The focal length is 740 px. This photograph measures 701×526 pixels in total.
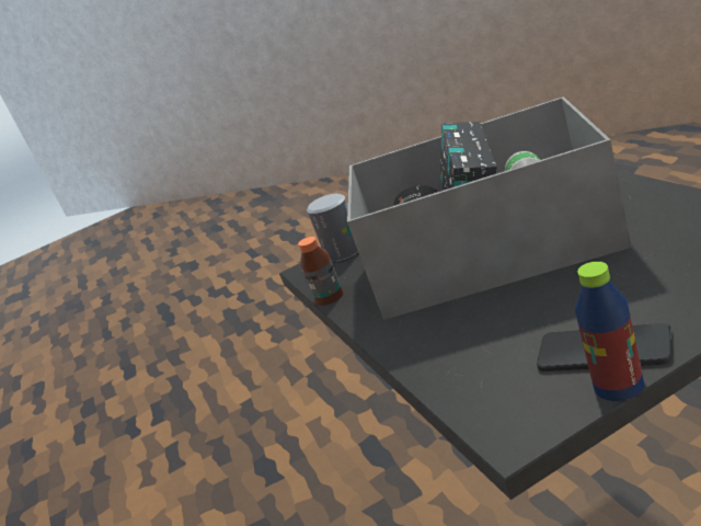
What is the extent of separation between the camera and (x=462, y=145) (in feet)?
3.706

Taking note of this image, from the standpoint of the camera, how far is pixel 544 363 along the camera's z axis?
2.918 feet

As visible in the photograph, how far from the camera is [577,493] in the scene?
1675mm

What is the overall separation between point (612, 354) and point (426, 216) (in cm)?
36.6

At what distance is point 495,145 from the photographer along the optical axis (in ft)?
4.179

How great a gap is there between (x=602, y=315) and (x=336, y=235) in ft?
2.174

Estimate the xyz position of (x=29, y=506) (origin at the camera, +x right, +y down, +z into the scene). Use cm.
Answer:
(-102.0, 77.3, 238.1)

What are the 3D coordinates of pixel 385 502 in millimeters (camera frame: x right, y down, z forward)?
(87, 599, 1859)

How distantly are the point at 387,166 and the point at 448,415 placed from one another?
0.546 m

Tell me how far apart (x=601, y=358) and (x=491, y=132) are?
582 mm

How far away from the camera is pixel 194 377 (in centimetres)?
277.0

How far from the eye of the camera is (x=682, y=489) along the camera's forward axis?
1588 millimetres

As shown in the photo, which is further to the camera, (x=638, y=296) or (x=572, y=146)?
(x=572, y=146)

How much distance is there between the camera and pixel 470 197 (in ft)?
3.427

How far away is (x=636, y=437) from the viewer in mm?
1763

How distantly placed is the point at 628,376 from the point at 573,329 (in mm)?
163

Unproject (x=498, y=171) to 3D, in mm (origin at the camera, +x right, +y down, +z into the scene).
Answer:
(260, -160, 1294)

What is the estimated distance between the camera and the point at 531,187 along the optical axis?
1037mm

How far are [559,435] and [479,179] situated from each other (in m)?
0.422
